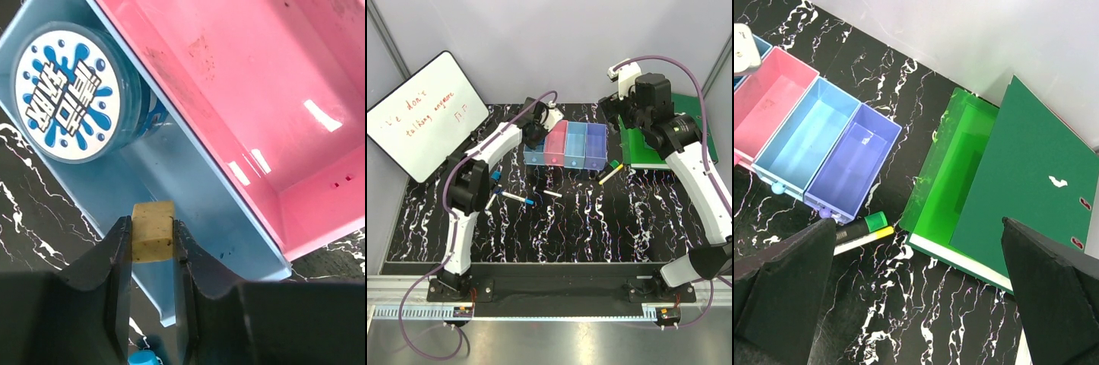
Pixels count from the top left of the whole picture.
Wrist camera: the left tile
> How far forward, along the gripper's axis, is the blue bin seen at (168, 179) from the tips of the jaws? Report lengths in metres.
0.057 m ahead.
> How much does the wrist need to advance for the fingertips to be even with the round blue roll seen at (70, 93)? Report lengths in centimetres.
About 3.8 cm, forward only.
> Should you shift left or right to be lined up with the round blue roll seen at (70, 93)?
Confirmed: left.
